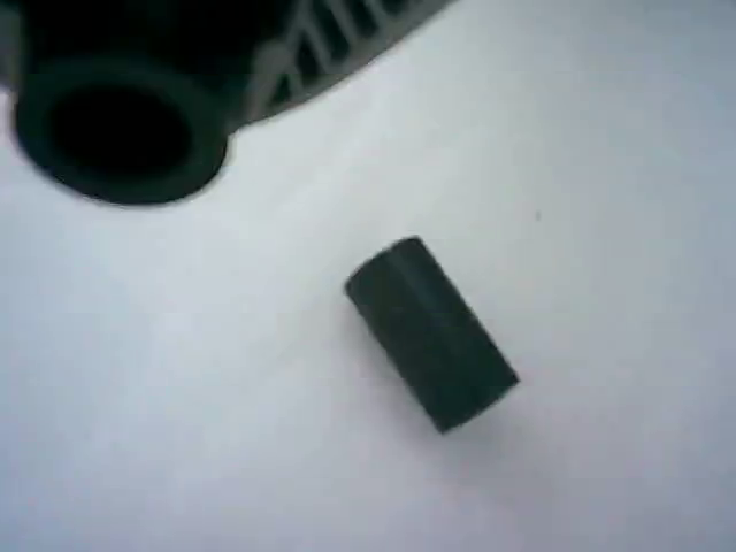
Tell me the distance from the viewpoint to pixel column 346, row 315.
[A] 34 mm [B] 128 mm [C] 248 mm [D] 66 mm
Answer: C
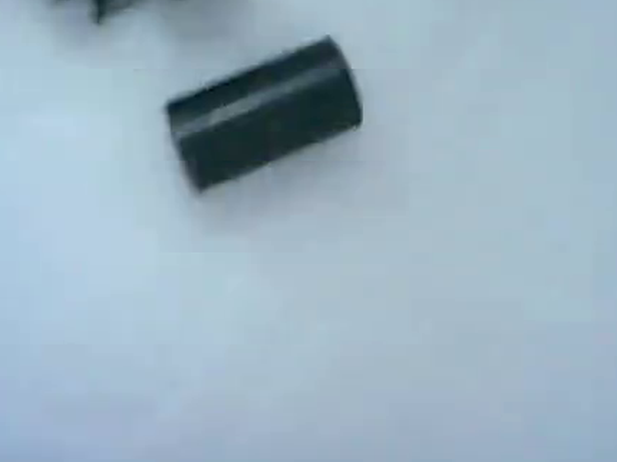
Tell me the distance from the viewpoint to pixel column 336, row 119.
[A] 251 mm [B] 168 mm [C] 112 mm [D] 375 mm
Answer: A
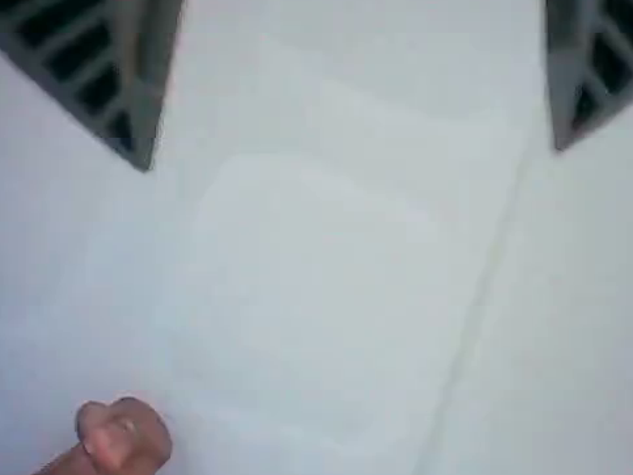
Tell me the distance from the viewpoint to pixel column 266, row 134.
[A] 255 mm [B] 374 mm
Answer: A
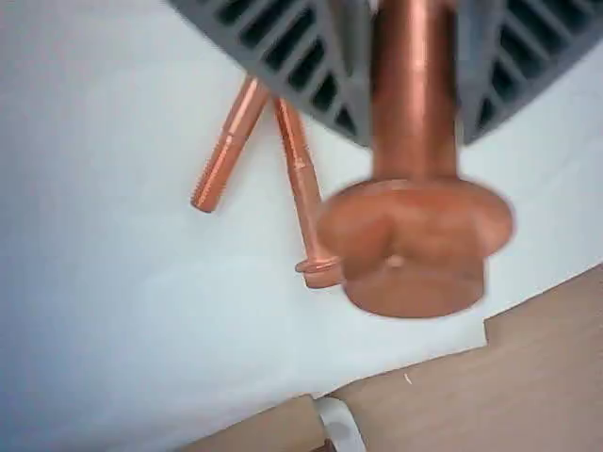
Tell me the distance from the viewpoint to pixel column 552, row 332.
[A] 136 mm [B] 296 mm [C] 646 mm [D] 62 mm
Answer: B
